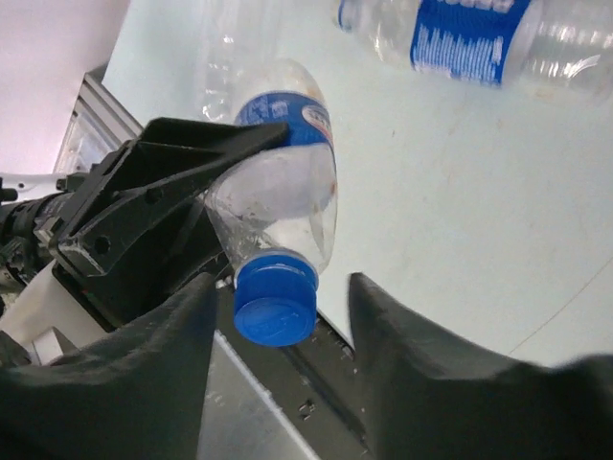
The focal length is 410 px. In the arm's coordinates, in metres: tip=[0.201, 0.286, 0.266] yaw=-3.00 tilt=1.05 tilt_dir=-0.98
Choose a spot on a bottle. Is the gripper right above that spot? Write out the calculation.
Bottle: at (269, 201)
Going straight down, the gripper lands at: (281, 280)
Gap right in the image ≈ -0.014 m
Gap up in the image ≈ 0.029 m
Image right, in the arm's axes = (cos(yaw), sin(yaw)) = (cos(-3.00), sin(-3.00)) = (-0.990, -0.141)
Image up, in the arm's axes = (-sin(yaw), cos(yaw)) = (0.141, -0.990)
Move = gap right * image right + gap up * image up = -0.014 * (-0.990, -0.141) + 0.029 * (0.141, -0.990) = (0.018, -0.027) m
New position = tip + move = (0.201, 0.286) + (0.018, -0.027) = (0.219, 0.259) m
Length of the move = sqrt(0.018^2 + (-0.027)^2) = 0.032 m
Lined up (within 0.02 m)? 0.032 >= 0.02, so no
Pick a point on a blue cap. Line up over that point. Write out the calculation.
Blue cap: at (278, 280)
Going straight down, the gripper lands at: (281, 280)
Gap right in the image ≈ 0.005 m
Gap up in the image ≈ 0.001 m
Image right, in the arm's axes = (cos(yaw), sin(yaw)) = (cos(-3.00), sin(-3.00)) = (-0.990, -0.141)
Image up, in the arm's axes = (-sin(yaw), cos(yaw)) = (0.141, -0.990)
Move = gap right * image right + gap up * image up = 0.005 * (-0.990, -0.141) + 0.001 * (0.141, -0.990) = (-0.005, -0.002) m
New position = tip + move = (0.201, 0.286) + (-0.005, -0.002) = (0.196, 0.284) m
Length of the move = sqrt((-0.005)^2 + (-0.002)^2) = 0.005 m
Lined up before moving (within 0.02 m)? 0.005 < 0.02, so yes
